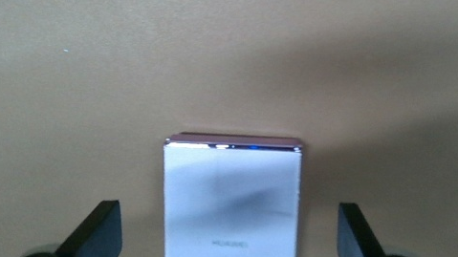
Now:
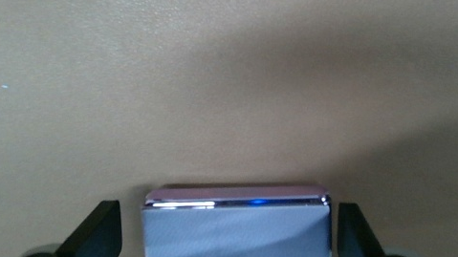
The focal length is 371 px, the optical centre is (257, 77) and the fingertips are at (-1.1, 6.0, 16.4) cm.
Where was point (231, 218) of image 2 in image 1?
[230, 158]
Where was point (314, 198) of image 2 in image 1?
[290, 147]
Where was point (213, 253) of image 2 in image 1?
[214, 187]
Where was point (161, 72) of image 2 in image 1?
[184, 48]
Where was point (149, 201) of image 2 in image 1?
[170, 140]
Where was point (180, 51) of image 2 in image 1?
[199, 33]
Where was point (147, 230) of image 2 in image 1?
[167, 161]
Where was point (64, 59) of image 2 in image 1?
[112, 33]
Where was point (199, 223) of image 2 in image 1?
[206, 159]
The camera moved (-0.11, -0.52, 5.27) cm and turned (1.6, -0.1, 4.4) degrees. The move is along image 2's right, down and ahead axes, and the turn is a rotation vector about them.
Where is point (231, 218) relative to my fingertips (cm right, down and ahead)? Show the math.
Match in image 1: (230, 158)
Lens distortion: small
With the camera's turn undone = (230, 158) rotated by (-1.6, 0.1, -4.4) degrees = (237, 171)
Shift in y = 171 − 218 = -47 px
Pixels from centre = 171 − 77 = 94 px
Depth = (focal length × move down − pixels from centre × move ahead) ÷ shift = (371 × (-0.52) − 94 × 5.27) ÷ (-47) = (-192.92 − 495.38) ÷ (-47) = -688.3 ÷ (-47) = 14.6 cm
Right of the camera = (x − centre x) × depth ÷ focal length = (231 − 257) × 14.6 ÷ 371 = -1.0 cm
Down from the camera = (y − centre y) × depth ÷ focal length = (218 − 77) × 14.6 ÷ 371 = 5.5 cm
Offset = (right, down, depth) − fingertips = (-1.0, 5.5, 14.6) − (-1.1, 6.0, 16.4) = (0.1, -0.5, -1.8) cm
Would closing now pinch that exact spot? yes
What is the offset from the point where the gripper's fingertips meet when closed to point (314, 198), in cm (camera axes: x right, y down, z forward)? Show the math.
Match in image 1: (290, 147)
Lens distortion: small
With the camera's turn undone = (290, 147) rotated by (-1.6, 0.1, -4.4) degrees = (297, 155)
Shift in y = 155 − 198 = -43 px
Pixels from centre = 155 − 77 = 78 px
Depth = (focal length × move down − pixels from centre × move ahead) ÷ shift = (371 × (-0.52) − 78 × 5.27) ÷ (-43) = (-192.92 − 411.06) ÷ (-43) = -603.98 ÷ (-43) = 14.0 cm
Right of the camera = (x − centre x) × depth ÷ focal length = (314 − 257) × 14.0 ÷ 371 = 2.2 cm
Down from the camera = (y − centre y) × depth ÷ focal length = (198 − 77) × 14.0 ÷ 371 = 4.6 cm
Offset = (right, down, depth) − fingertips = (2.2, 4.6, 14.0) − (-1.1, 6.0, 16.4) = (3.3, -1.4, -2.4) cm
Would closing now pinch that exact spot? maybe
